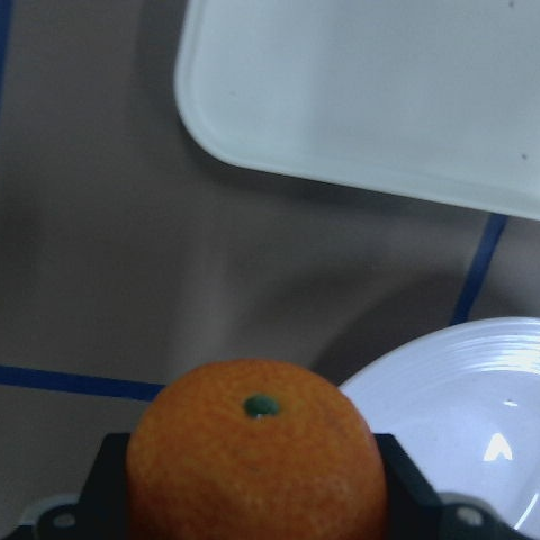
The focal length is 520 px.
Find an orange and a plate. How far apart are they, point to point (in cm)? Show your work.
Orange: at (251, 449), depth ≈ 11.3 cm
Plate: at (468, 396), depth ≈ 26.4 cm
Gap in the image plane ≈ 12.6 cm
Depth gap = 26.4 - 11.3 = 15.1 cm
Total distance = √(gap in the image plane² + depth gap²) = √(12.6² + 15.1²) = 19.7 cm
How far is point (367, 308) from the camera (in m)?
0.26
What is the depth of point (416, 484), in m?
0.12
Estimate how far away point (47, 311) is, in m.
0.24
